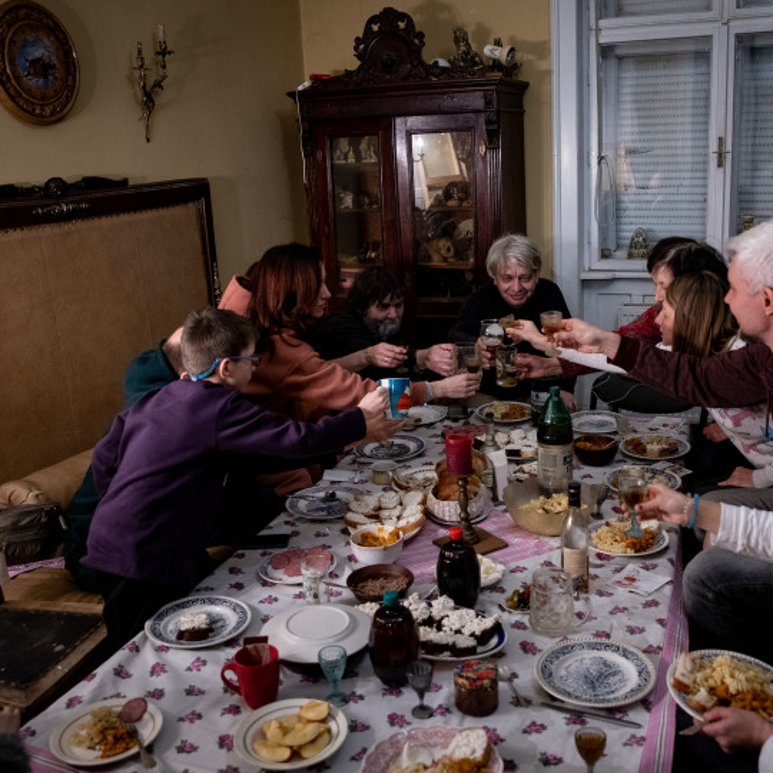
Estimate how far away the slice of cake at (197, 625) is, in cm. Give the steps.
Edge pixels: (177, 627), (213, 627)
Physical span across the view: about 7.8 cm
Apparent span = 213 - 177 = 36 px
Focal length: about 840 px
Distance = focal length * physical span / apparent span = 840 * 7.8 / 36 = 182.0 cm
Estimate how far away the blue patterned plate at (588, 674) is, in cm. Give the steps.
Edge pixels: (535, 674), (656, 674)
Physical span across the view: about 23.9 cm
Apparent span = 656 - 535 = 121 px
Distance = focal length * physical span / apparent span = 840 * 23.9 / 121 = 165.9 cm
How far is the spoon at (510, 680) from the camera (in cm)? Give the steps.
Edge pixels: (500, 665), (528, 706)
Physical span across the view: about 9.6 cm
Apparent span = sqrt((528 - 500)^2 + (706 - 665)^2) = 50 px
Distance = focal length * physical span / apparent span = 840 * 9.6 / 50 = 161.3 cm
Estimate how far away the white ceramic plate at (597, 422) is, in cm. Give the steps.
Edge pixels: (572, 423), (617, 423)
Physical span across the view: about 17.1 cm
Apparent span = 617 - 572 = 45 px
Distance = focal length * physical span / apparent span = 840 * 17.1 / 45 = 319.2 cm
